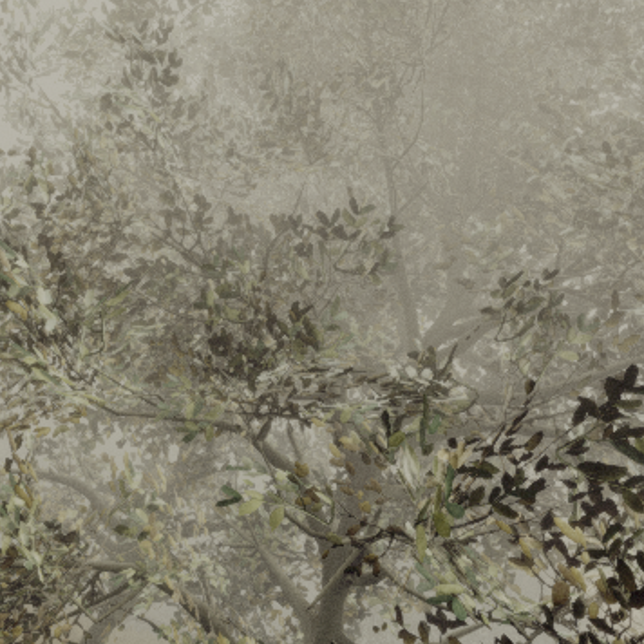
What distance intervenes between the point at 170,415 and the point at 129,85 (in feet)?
11.3

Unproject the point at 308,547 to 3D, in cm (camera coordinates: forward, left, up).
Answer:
(957, 26, -355)

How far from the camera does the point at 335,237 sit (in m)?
6.12

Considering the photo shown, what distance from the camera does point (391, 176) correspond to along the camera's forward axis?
328 inches

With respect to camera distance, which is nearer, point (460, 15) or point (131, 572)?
point (131, 572)

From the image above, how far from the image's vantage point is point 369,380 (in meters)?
4.38

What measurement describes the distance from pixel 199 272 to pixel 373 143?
5169 mm

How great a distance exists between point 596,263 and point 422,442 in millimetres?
5788

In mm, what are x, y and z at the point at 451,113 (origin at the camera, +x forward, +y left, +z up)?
(9810, -2181, 3605)

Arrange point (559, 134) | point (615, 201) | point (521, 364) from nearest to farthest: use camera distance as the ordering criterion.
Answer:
1. point (521, 364)
2. point (615, 201)
3. point (559, 134)

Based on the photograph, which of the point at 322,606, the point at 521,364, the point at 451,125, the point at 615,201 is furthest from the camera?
the point at 451,125

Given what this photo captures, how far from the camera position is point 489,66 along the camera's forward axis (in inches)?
363

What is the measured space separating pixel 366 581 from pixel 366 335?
350cm

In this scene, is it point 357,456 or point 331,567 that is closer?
point 331,567

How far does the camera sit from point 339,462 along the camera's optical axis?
4099 mm

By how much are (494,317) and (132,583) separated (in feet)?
16.9

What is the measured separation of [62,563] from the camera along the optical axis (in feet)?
18.2

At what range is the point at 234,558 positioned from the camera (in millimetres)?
9598

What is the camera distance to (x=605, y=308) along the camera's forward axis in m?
8.02

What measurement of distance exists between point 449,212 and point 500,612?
23.2 feet

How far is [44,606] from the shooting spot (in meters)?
4.85

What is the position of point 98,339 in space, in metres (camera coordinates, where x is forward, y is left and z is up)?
(6.72, 2.66, -0.18)

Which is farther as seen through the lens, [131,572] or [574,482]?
[131,572]
